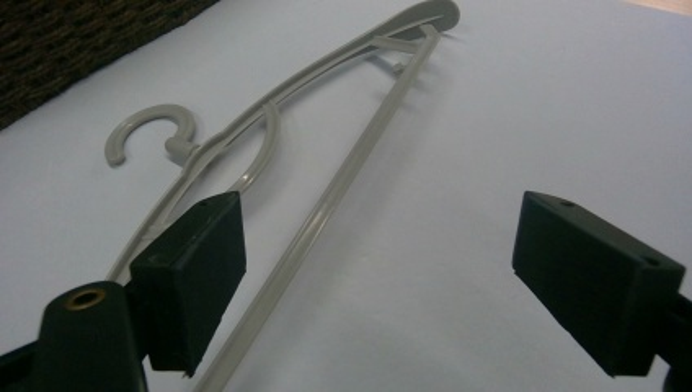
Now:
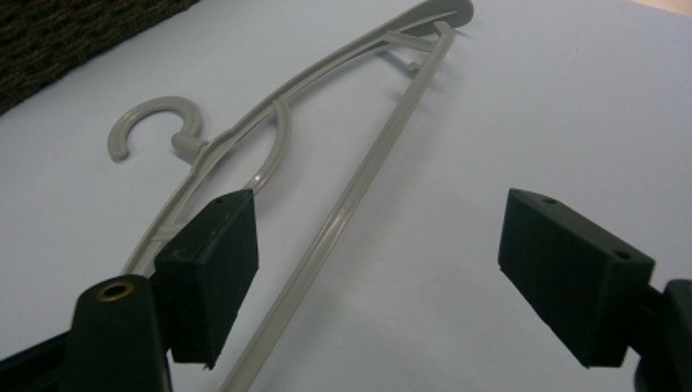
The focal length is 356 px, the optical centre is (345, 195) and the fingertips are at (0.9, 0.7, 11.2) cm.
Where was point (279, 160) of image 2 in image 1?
[267, 162]
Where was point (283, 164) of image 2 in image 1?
[271, 165]
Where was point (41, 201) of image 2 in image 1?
[40, 206]
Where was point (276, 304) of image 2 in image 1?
[259, 301]
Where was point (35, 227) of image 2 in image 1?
[32, 230]
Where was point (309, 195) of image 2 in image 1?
[295, 194]
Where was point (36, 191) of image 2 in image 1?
[36, 197]
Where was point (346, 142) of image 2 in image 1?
[333, 143]
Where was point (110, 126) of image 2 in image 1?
[107, 134]
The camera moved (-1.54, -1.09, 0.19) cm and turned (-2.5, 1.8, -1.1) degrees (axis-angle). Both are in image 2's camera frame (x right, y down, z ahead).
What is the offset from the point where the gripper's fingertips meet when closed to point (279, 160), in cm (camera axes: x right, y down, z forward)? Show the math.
Match in image 1: (267, 162)
Lens distortion: small
Without the rotation = (267, 162) rotated by (2.5, -1.8, 1.1) degrees = (256, 144)
Disparity in x = 256 - 279 = -23 px
Pixels from centre = 256 - 345 = -89 px
Depth = (focal length * move right - pixels from centre * move ahead) / disparity = (356 * (-1.54) - (-89) * 0.19) / (-23) = (-548.24 - (-16.91)) / (-23) = -531.33 / (-23) = 23.1 cm
Right of the camera = (x - centre x) * depth / focal length = (279 - 345) * 23.1 / 356 = -4.3 cm
Down from the camera = (y - centre y) * depth / focal length = (160 - 195) * 23.1 / 356 = -2.3 cm
From the fingertips = (right, down, depth) - fingertips = (-4.3, -2.3, 23.1) - (0.9, 0.7, 11.2) = (-5.2, -3.0, 11.9) cm
Between the fingers? no
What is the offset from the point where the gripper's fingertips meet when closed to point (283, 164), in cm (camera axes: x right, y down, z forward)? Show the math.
Match in image 1: (271, 165)
Lens distortion: small
Without the rotation = (271, 165) rotated by (2.5, -1.8, 1.1) degrees = (260, 147)
Disparity in x = 260 - 283 = -23 px
Pixels from centre = 260 - 345 = -85 px
Depth = (focal length * move right - pixels from centre * move ahead) / disparity = (356 * (-1.54) - (-85) * 0.19) / (-23) = (-548.24 - (-16.15)) / (-23) = -532.09 / (-23) = 23.1 cm
Right of the camera = (x - centre x) * depth / focal length = (283 - 345) * 23.1 / 356 = -4.0 cm
Down from the camera = (y - centre y) * depth / focal length = (164 - 195) * 23.1 / 356 = -2.0 cm
From the fingertips = (right, down, depth) - fingertips = (-4.0, -2.0, 23.1) - (0.9, 0.7, 11.2) = (-4.9, -2.7, 11.9) cm
Between the fingers? no
